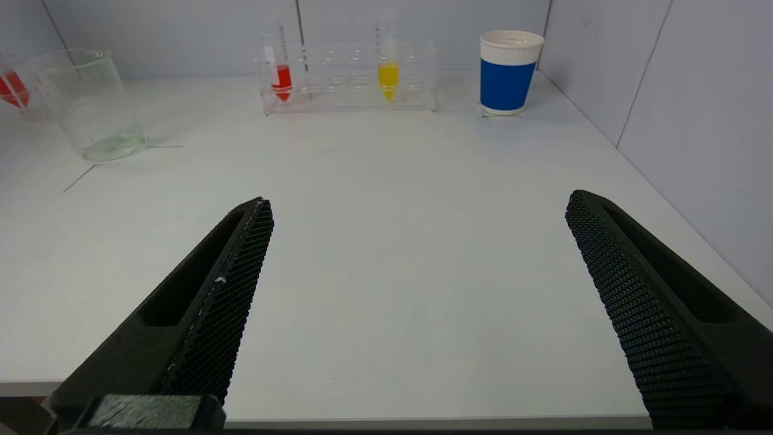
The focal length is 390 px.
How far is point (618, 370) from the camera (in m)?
0.233
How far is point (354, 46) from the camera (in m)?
0.645
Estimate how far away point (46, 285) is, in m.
0.298
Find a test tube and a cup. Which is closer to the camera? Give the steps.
Test tube: pixel (384, 58), depth: about 53.2 cm
Cup: pixel (511, 47), depth: about 46.0 cm
Compare the depths: 46.0 < 53.2
Closer: cup
